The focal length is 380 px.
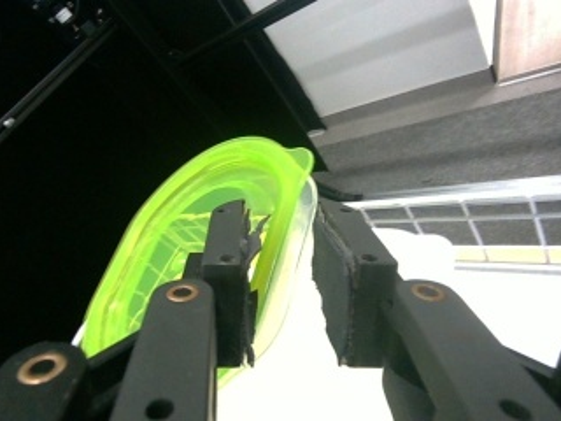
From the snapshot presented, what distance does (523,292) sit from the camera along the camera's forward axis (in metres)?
0.192

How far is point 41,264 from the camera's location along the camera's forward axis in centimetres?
97.5

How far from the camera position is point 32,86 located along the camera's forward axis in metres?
0.990

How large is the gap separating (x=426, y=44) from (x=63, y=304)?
1578mm

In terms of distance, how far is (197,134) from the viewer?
135.5 cm

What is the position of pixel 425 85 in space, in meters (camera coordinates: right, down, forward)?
(0.612, -0.535, 1.676)

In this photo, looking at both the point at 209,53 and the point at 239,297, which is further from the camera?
the point at 209,53

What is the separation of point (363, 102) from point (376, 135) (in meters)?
0.207

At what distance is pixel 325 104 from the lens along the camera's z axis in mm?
1915

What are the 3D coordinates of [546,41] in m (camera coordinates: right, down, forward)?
(1.001, -0.642, 1.525)

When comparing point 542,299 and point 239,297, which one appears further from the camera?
point 542,299

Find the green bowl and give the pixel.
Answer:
(177, 230)

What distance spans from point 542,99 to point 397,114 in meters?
0.530

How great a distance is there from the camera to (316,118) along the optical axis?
1971 millimetres

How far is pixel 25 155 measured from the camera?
0.950 metres

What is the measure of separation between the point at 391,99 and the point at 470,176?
599 mm

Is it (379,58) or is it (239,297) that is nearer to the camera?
(239,297)

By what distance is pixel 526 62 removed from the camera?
4.959 feet
